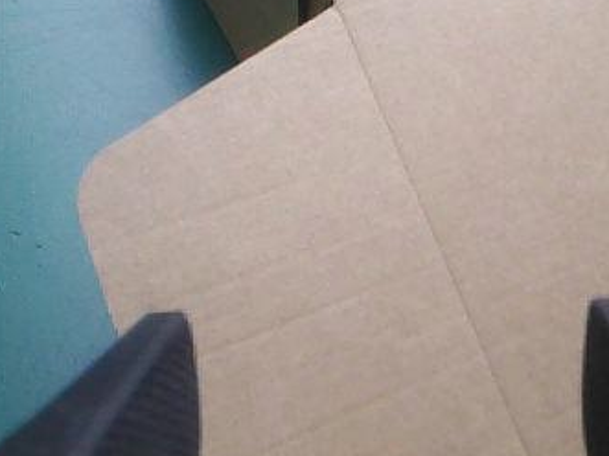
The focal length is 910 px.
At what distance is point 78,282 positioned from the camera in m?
0.313

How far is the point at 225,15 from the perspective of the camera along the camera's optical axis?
0.362m

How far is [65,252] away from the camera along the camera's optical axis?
0.318 metres

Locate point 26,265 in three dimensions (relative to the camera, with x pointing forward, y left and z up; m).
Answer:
(0.315, 0.091, -0.012)

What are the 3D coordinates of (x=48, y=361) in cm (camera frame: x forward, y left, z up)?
(29.7, 7.8, -4.0)

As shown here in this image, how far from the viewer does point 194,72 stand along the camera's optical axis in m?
0.366

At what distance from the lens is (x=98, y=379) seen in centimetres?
10.1

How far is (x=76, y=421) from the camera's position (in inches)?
3.66

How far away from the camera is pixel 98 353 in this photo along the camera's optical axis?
0.983 ft

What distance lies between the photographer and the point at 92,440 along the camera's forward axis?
0.294ft

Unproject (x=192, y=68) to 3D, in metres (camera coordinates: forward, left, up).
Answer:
(0.367, 0.045, 0.064)

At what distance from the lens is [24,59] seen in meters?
0.366

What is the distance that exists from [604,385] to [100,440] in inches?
2.26
